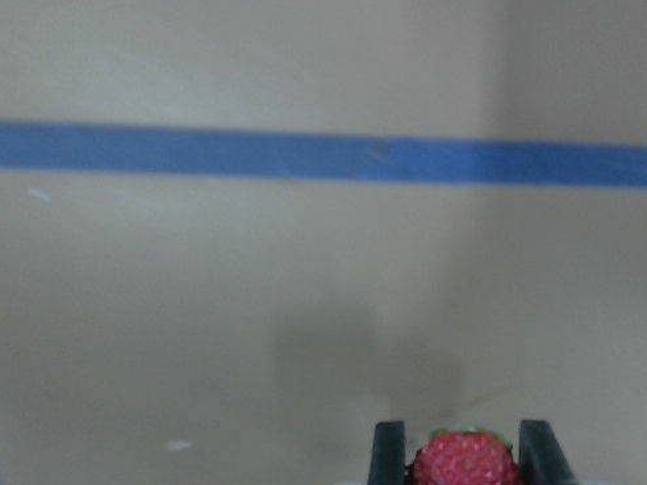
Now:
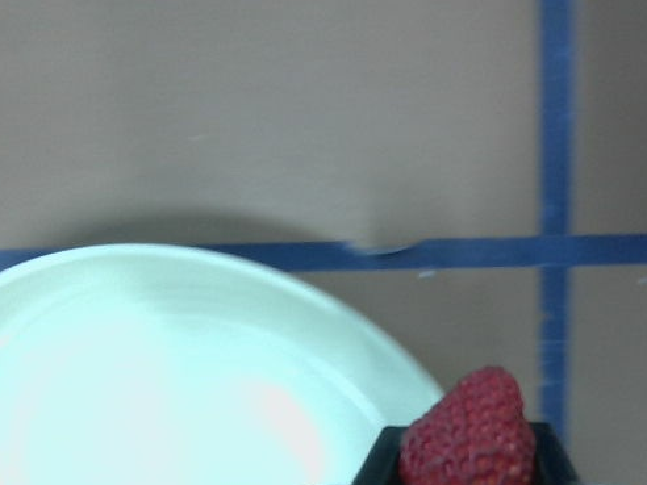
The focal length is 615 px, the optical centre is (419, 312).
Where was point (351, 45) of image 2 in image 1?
out of view
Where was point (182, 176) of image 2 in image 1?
out of view
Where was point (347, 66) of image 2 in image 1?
out of view
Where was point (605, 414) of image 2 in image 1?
[70, 388]
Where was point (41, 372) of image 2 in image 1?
out of view
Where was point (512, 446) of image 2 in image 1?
moved
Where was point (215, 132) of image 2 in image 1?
out of view
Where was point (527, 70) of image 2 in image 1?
out of view
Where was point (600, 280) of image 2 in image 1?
[19, 193]
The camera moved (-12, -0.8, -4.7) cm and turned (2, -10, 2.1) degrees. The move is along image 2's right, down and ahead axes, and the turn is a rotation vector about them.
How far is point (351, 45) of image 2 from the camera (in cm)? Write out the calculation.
Match in image 1: out of view, so can't triangulate
Depth ≈ 17.5 cm
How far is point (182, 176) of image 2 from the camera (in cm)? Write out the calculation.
Match in image 1: out of view, so can't triangulate
Depth ≈ 18.8 cm
